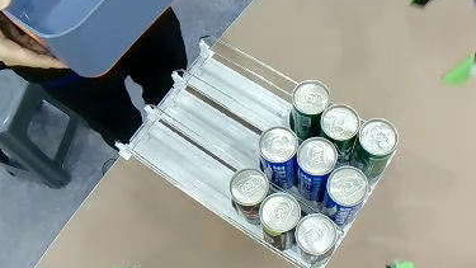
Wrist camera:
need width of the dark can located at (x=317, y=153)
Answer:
roughly 1.6 inches
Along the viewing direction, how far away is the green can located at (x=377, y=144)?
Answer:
roughly 22.6 inches
